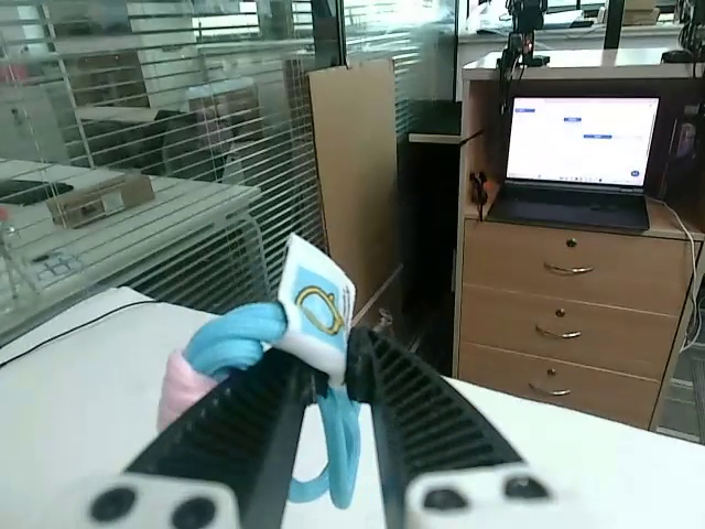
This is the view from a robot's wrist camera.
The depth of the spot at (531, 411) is 50.7 centimeters.
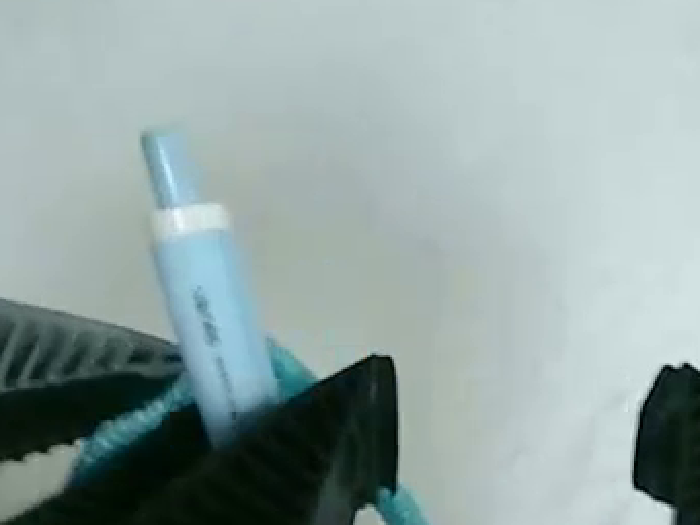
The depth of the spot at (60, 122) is 48.0 centimeters.
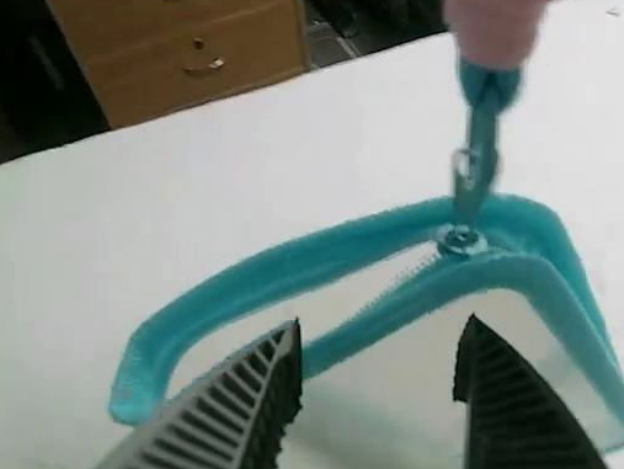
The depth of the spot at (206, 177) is 42.4 centimeters.
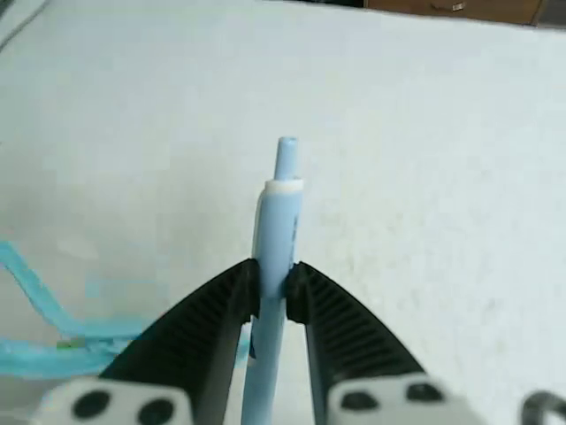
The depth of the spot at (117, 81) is 52.3 centimeters.
